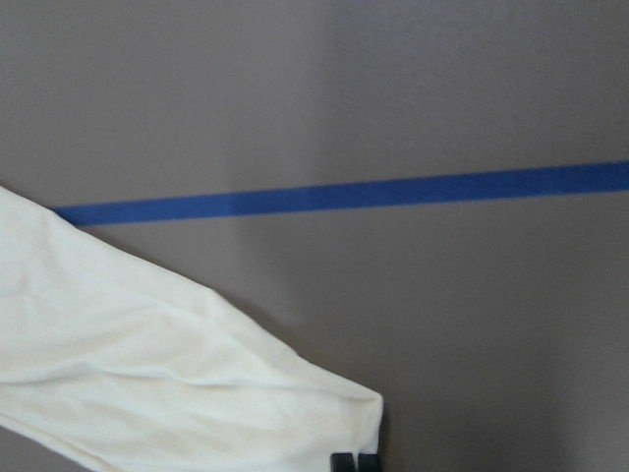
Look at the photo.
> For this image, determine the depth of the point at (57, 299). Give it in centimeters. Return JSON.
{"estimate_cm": 22}
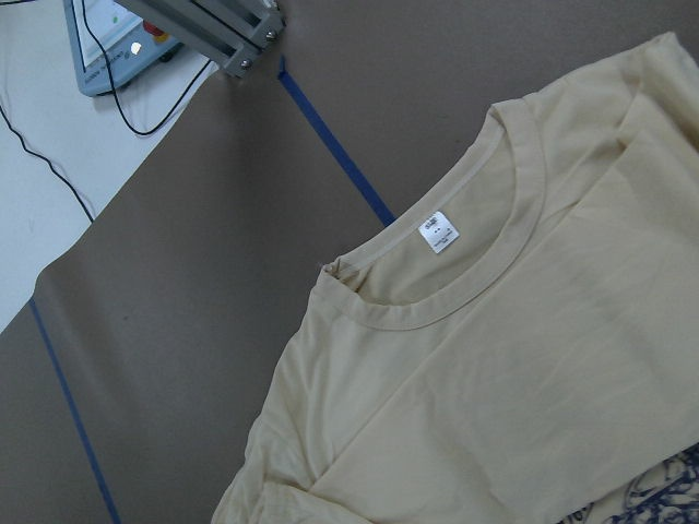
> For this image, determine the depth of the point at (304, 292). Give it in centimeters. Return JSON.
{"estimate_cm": 41}
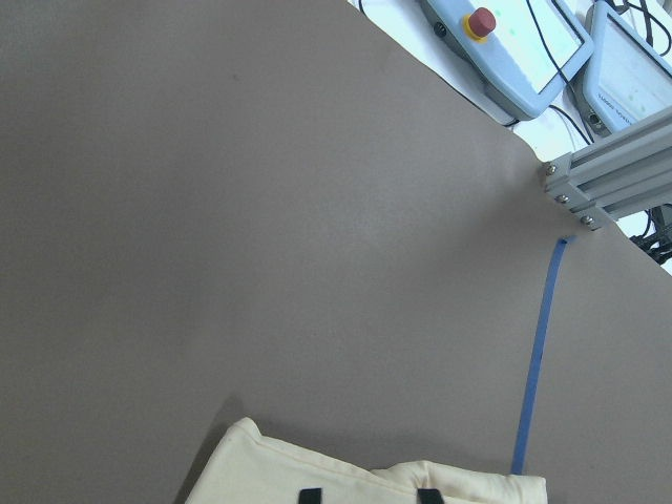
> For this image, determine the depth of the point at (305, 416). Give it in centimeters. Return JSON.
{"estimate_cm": 26}
